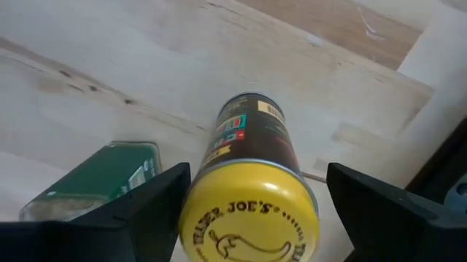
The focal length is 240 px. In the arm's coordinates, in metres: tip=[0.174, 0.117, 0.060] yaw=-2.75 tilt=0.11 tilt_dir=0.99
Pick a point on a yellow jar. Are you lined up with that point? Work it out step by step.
Yellow jar: at (252, 145)
Going straight down, the gripper lands at: (260, 172)
Offset right in the picture ≈ -0.004 m
Offset up in the picture ≈ 0.020 m
Picture right, in the arm's axes = (cos(yaw), sin(yaw)) = (cos(-2.75), sin(-2.75)) = (-0.924, -0.382)
Picture up, in the arm's axes = (-sin(yaw), cos(yaw)) = (0.382, -0.924)
Move = offset right * picture right + offset up * picture up = -0.004 * (-0.924, -0.382) + 0.020 * (0.382, -0.924) = (0.011, -0.017) m
Target = tip + move = (0.174, 0.117) + (0.011, -0.017) = (0.185, 0.100) m
Distance to move = sqrt(0.011^2 + (-0.017)^2) = 0.02025 m
Lined up (within 0.02 m)? 0.02025 >= 0.02, so no
